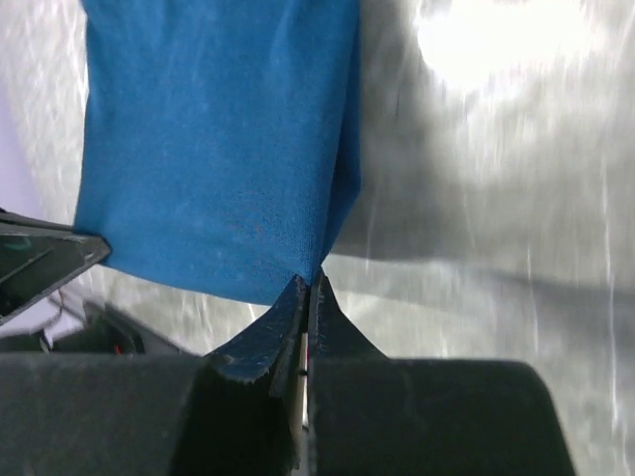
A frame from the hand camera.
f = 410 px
- From the camera, how far is the point at x=105, y=195?
A) 180 millimetres
B) 117 millimetres
C) 279 millimetres
- C)
- Taking depth into account, what's the distance between the point at x=619, y=159 and the point at x=333, y=185?
A) 342 millimetres
B) 182 millimetres
C) 96 millimetres
- C)
- In three-dimensional space, how far apart are the point at x=125, y=39 and the point at x=288, y=463?
A) 438 millimetres
B) 275 millimetres
C) 699 millimetres
D) 1115 millimetres
- B)
- How far from the camera would you say the point at x=288, y=463 is?
A) 76 millimetres
B) 162 millimetres
C) 346 millimetres
D) 36 millimetres
- A)
- Which of these two is further from the camera: the point at x=252, y=341, the point at x=125, y=39?
A) the point at x=252, y=341
B) the point at x=125, y=39
- B)
- Where along the depth axis is the point at x=333, y=185, counting from the camera?
A) 168 millimetres
B) 269 millimetres
C) 430 millimetres
D) 689 millimetres
- A)
